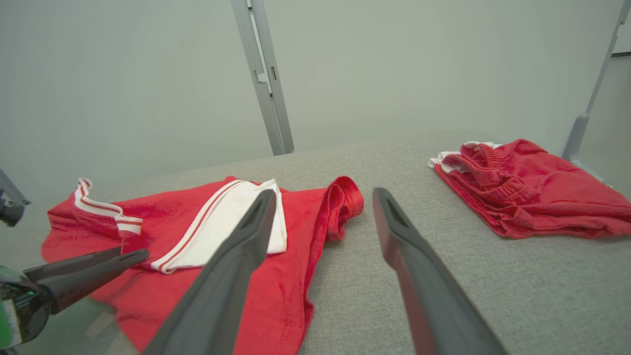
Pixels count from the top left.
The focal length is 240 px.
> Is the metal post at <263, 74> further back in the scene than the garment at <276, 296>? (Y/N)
Y
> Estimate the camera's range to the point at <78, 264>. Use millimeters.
It's roughly 195 mm from the lens.
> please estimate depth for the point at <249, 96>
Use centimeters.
Its depth is about 61.7 cm.
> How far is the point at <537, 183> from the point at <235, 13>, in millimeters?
roughly 616 mm
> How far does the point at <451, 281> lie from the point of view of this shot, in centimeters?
Maybe 6.5 cm.
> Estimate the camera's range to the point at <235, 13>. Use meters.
About 0.523 m from the camera.
